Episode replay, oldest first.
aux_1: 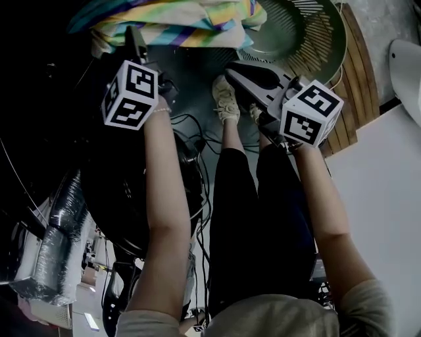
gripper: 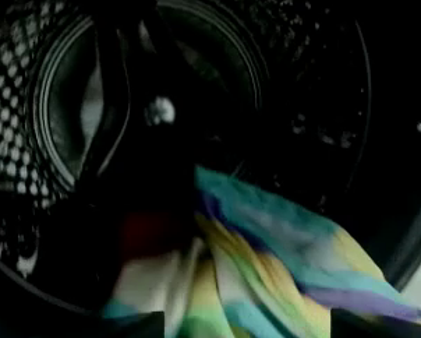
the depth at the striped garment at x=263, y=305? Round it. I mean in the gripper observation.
about 4 in
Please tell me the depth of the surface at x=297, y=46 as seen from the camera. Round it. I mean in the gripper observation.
about 13 in
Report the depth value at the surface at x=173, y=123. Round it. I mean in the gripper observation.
about 20 in
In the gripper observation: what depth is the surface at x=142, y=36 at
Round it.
about 16 in
